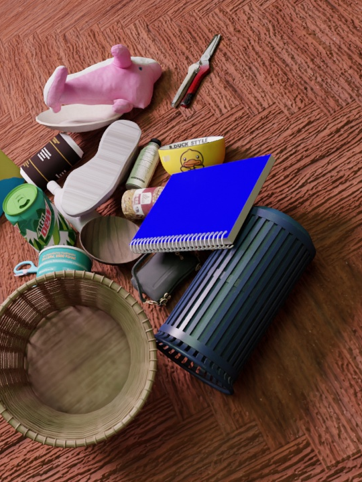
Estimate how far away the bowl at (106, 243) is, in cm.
110.0
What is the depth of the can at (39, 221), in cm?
116.2
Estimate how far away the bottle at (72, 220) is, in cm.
121.1
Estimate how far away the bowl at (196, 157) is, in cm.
109.2
